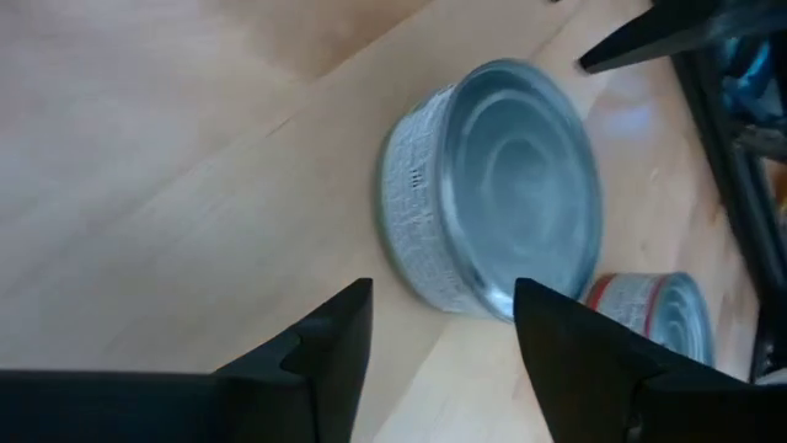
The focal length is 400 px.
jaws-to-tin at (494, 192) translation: 18 millimeters right / 25 millimeters up / 15 millimeters forward
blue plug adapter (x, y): no blue plug adapter visible
